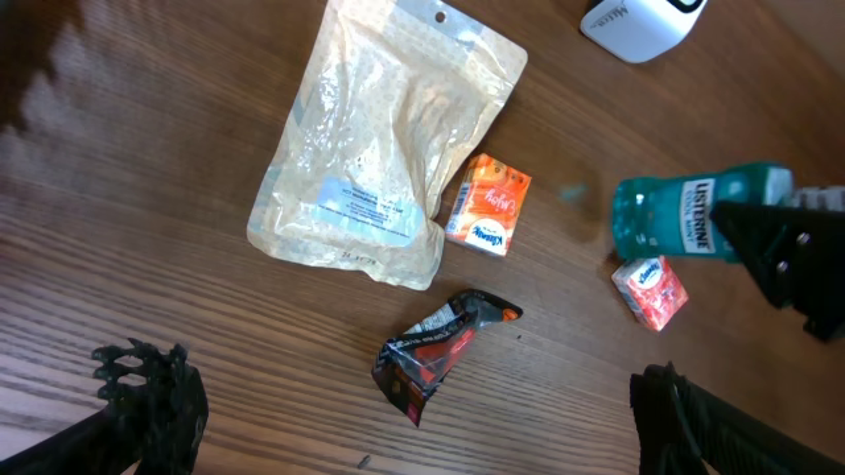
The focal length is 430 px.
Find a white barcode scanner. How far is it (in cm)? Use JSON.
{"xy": [638, 27], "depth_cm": 38.6}
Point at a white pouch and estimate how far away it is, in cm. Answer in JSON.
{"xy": [412, 71], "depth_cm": 32.0}
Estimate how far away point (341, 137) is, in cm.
30.8
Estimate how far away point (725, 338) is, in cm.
52.0
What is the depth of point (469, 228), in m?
0.349
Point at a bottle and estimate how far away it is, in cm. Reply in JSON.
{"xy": [664, 226], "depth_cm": 34.9}
